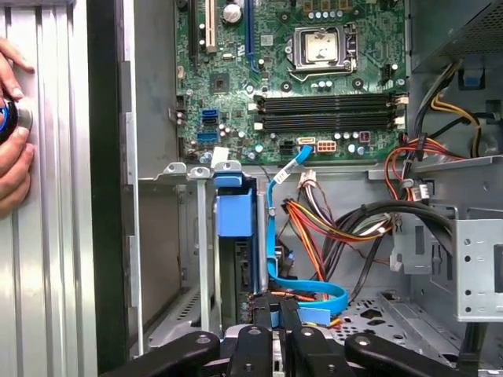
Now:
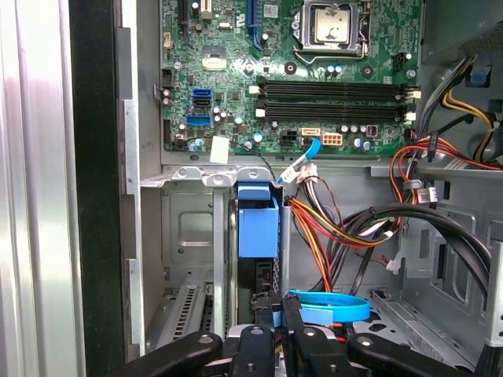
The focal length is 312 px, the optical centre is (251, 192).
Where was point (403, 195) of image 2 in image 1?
[399, 195]
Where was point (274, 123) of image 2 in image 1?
[272, 135]
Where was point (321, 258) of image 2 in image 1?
[313, 253]
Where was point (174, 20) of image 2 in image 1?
[186, 55]
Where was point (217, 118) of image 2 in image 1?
[222, 134]
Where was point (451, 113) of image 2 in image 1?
[444, 116]
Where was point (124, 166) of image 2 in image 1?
[126, 163]
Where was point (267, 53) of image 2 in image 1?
[265, 75]
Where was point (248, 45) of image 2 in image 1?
[248, 70]
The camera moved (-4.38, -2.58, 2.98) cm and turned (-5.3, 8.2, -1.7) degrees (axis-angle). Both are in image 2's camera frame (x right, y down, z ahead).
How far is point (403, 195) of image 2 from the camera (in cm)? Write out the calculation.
In image 1: (399, 195)
Lens distortion: small
Corrected for the turn = (399, 195) rotated by (5.3, -8.2, 1.7) degrees = (348, 170)
Shift in x = 348 - 403 = -55 px
Pixels from centre = 348 - 251 = 97 px
Depth = (focal length · move right - pixels from centre · move ahead) / shift = (312 · (-4.38) - 97 · 2.98) / (-55) = (-1366.56 - 289.06) / (-55) = -1655.62 / (-55) = 30.1 cm
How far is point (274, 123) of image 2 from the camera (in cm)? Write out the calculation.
In image 1: (272, 135)
Lens distortion: small
Corrected for the turn = (272, 135) rotated by (5.3, -8.2, 1.7) degrees = (229, 105)
Shift in x = 229 - 274 = -45 px
Pixels from centre = 229 - 251 = -22 px
Depth = (focal length · move right - pixels from centre · move ahead) / shift = (312 · (-4.38) - (-22) · 2.98) / (-45) = (-1366.56 - (-65.56)) / (-45) = -1301 / (-45) = 28.9 cm
